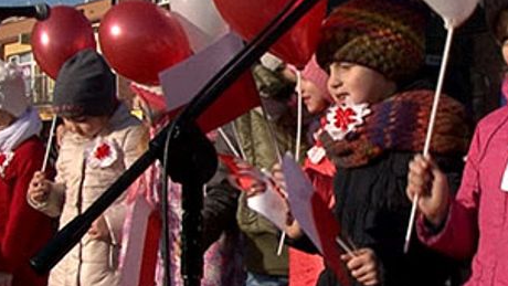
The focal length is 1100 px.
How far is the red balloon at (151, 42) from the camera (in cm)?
360.2
